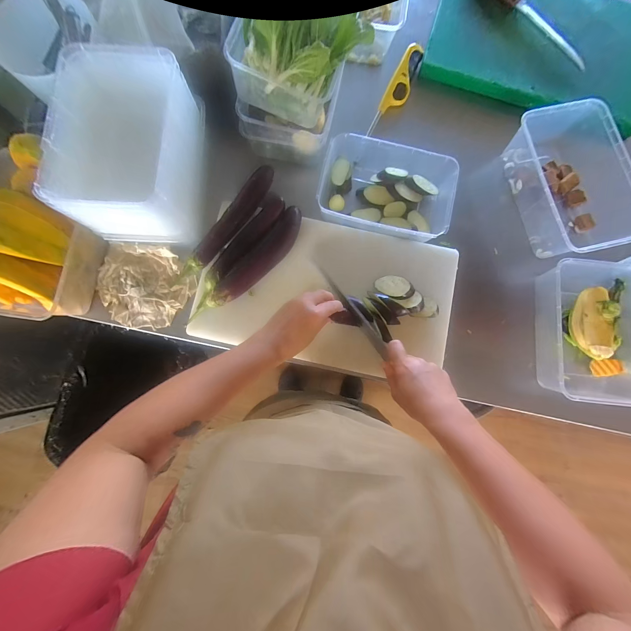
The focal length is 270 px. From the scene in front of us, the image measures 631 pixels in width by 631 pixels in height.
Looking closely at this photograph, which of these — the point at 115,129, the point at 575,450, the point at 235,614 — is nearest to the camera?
the point at 235,614

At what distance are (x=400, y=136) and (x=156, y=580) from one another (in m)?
0.706

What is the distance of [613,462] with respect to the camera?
1380mm

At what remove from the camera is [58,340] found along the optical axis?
0.667 metres

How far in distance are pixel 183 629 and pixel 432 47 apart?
33.46 inches

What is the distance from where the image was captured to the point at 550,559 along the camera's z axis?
0.787ft

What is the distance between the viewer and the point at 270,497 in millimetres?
180

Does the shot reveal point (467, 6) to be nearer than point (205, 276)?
No

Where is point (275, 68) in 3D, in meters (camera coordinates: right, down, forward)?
(-0.055, -0.339, 0.367)

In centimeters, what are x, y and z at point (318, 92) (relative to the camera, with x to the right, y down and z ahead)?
(0.4, -32.9, 39.4)

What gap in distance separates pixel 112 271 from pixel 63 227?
90mm

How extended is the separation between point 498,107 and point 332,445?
0.713 meters

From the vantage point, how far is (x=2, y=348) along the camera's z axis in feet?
1.818

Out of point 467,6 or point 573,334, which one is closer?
point 573,334

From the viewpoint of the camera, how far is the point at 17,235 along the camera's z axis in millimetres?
359

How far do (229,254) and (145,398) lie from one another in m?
0.245

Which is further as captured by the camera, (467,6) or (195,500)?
(467,6)

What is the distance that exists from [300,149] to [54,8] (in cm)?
41.5

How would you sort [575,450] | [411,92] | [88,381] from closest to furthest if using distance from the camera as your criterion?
[411,92]
[88,381]
[575,450]

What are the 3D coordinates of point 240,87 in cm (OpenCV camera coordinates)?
(-10.8, -32.6, 38.2)

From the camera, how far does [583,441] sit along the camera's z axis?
1.334 m

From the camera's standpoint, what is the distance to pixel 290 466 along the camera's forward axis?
19.4 centimetres

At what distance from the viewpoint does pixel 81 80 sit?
368mm
